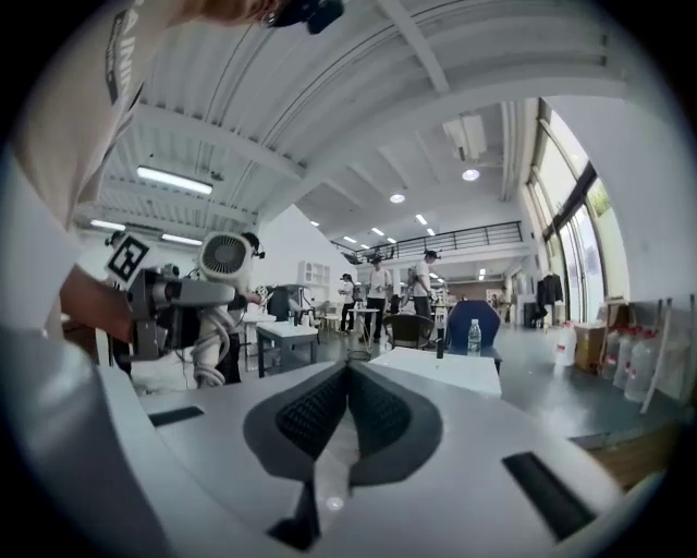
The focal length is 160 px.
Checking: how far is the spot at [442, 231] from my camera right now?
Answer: 6.28 m
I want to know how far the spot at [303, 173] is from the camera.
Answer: 2.01 m
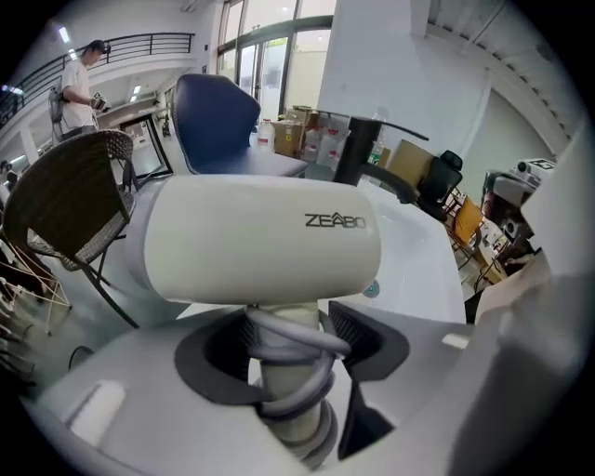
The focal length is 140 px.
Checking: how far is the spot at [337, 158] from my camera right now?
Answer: 1.77 m
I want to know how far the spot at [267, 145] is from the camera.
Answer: 1.82 m
